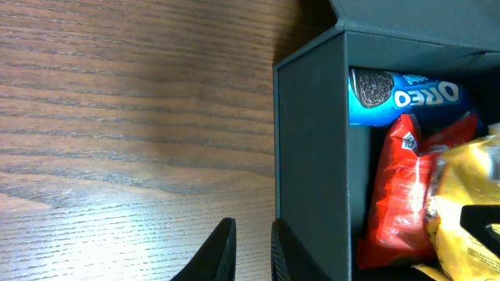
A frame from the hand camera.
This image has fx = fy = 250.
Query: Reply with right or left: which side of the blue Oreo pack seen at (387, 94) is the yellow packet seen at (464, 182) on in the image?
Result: right
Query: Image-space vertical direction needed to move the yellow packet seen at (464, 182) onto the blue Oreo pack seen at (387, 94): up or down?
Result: up
